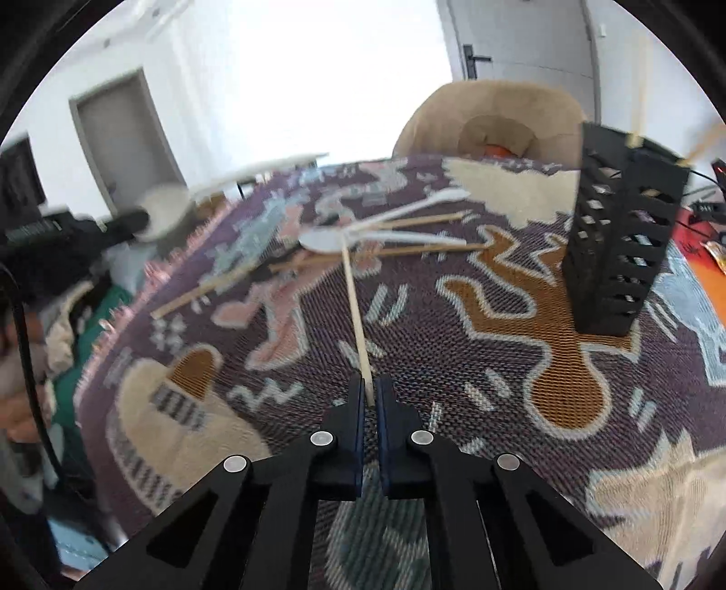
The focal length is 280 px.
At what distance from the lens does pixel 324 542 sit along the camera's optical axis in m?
0.10

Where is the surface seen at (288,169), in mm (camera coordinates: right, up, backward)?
(-509, 921, -1581)

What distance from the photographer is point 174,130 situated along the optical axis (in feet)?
5.55

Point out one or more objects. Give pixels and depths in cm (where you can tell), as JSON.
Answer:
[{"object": "tan chair", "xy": [495, 118], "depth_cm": 50.0}, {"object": "wooden chopstick", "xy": [356, 313], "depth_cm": 19.3}, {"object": "patterned blanket", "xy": [499, 327], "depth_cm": 16.3}, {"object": "black slotted holder", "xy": [622, 245]}]

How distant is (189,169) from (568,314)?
308.1 centimetres

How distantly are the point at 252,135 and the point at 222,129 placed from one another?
0.34 m

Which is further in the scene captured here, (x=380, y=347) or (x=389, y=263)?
(x=389, y=263)

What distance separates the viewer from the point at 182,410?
0.16m

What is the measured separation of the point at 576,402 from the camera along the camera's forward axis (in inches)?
4.54

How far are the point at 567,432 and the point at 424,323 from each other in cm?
11.1

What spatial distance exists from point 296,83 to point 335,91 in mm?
293

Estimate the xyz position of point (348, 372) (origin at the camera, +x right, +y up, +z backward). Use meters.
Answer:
(-0.011, -0.036, -0.164)

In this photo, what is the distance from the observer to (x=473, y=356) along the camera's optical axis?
153mm

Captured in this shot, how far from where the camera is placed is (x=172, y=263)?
353 mm

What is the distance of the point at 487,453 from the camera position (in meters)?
0.11

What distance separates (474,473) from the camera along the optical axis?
0.06 m

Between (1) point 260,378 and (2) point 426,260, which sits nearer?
(1) point 260,378

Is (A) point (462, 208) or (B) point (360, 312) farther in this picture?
(A) point (462, 208)
